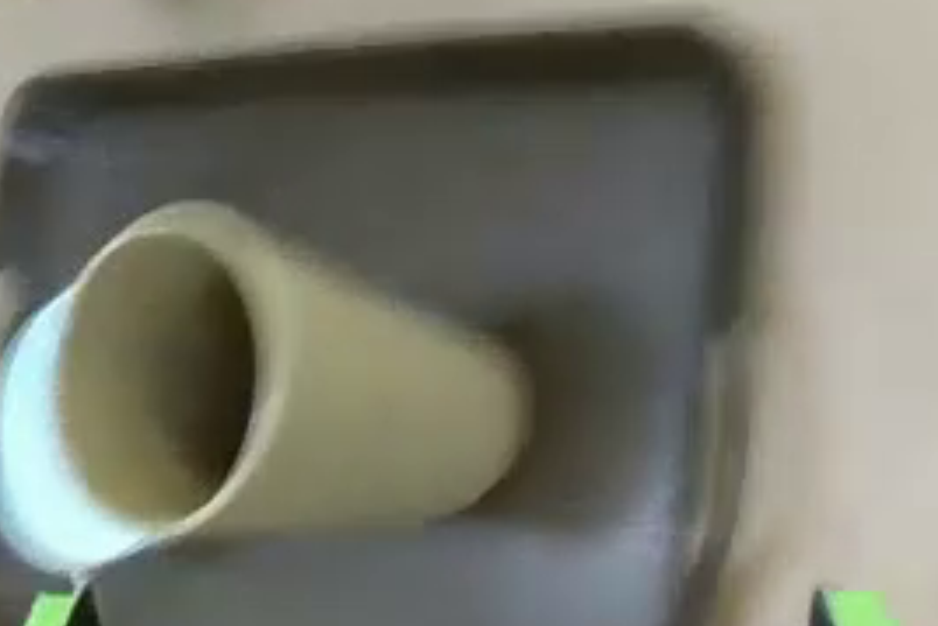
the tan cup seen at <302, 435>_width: 8.4cm
